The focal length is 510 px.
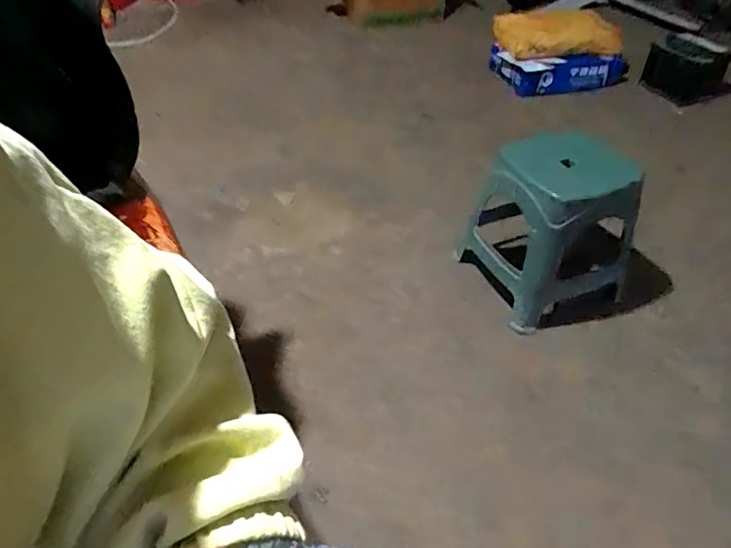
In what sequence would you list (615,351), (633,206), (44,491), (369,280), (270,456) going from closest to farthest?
(44,491), (270,456), (633,206), (615,351), (369,280)

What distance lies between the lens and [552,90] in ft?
6.49

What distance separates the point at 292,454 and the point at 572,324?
3.221 ft

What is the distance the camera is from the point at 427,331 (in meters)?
1.15

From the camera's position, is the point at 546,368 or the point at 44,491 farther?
the point at 546,368

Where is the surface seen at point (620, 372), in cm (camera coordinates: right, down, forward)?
(54.2, 21.0, 108.8)

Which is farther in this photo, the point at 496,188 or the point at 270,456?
the point at 496,188

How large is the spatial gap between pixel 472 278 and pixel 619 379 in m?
0.39

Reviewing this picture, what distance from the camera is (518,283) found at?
3.872 ft

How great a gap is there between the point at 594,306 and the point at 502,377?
278 millimetres

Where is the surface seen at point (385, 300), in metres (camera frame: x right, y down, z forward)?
(0.048, 0.064, 1.231)

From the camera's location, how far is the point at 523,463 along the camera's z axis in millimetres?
931

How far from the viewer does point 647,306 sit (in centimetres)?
114.9

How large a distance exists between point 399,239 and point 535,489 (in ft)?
2.70

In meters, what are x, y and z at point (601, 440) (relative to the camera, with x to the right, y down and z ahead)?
(0.457, 0.322, 0.988)

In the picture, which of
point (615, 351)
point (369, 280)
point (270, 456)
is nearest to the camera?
point (270, 456)

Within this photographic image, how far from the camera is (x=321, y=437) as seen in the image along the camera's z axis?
98.6 centimetres

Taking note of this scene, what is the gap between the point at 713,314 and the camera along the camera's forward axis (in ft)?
3.80

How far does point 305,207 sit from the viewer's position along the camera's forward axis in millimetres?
1517

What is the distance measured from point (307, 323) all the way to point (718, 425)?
34.53 inches

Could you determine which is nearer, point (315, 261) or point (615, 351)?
point (615, 351)

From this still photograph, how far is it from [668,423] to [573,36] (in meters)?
1.30

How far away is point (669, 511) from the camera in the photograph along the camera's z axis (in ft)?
2.94
